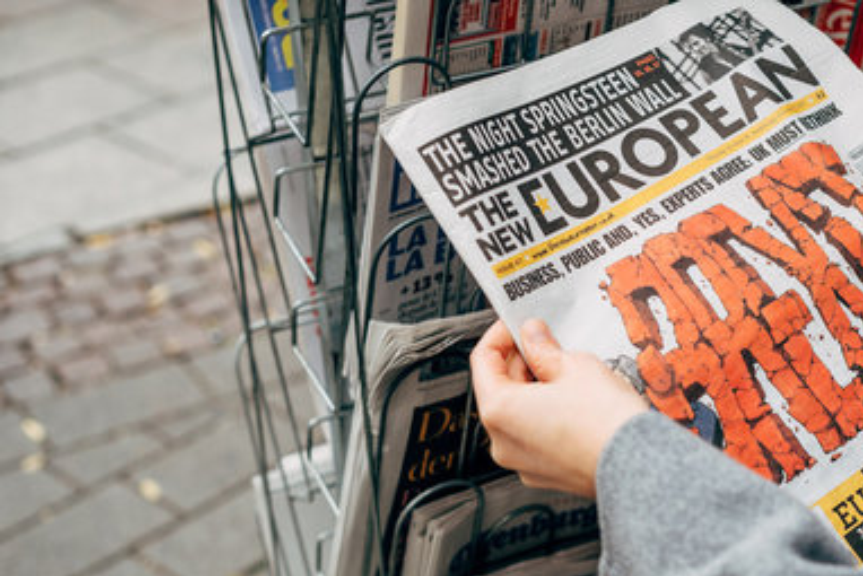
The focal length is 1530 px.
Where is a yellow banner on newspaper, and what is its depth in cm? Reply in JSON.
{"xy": [658, 186], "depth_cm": 101.6}
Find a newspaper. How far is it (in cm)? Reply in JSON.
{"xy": [403, 448], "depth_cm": 106.8}
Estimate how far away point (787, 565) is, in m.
0.801
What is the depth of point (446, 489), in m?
1.114
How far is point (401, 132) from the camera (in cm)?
94.6
